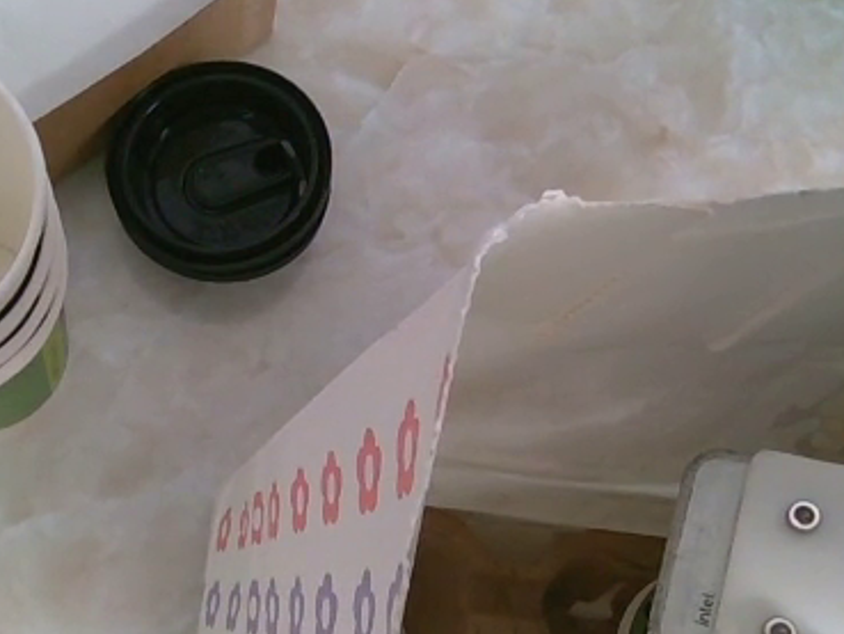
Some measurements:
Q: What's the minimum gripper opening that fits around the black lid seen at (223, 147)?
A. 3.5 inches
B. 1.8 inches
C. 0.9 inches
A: A
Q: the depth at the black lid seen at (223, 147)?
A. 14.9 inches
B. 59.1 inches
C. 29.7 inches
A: A
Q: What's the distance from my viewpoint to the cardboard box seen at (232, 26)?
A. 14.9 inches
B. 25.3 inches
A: A
